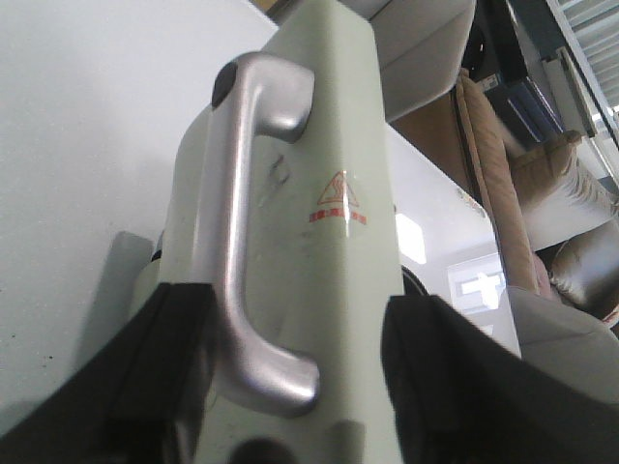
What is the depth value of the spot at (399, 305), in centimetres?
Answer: Roughly 10.6 centimetres.
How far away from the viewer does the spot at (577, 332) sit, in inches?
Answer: It's about 39.9 inches away.
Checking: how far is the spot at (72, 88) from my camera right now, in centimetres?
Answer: 38.1 centimetres, roughly.
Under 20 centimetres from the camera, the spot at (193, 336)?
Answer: yes
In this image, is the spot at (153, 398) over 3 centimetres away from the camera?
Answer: yes
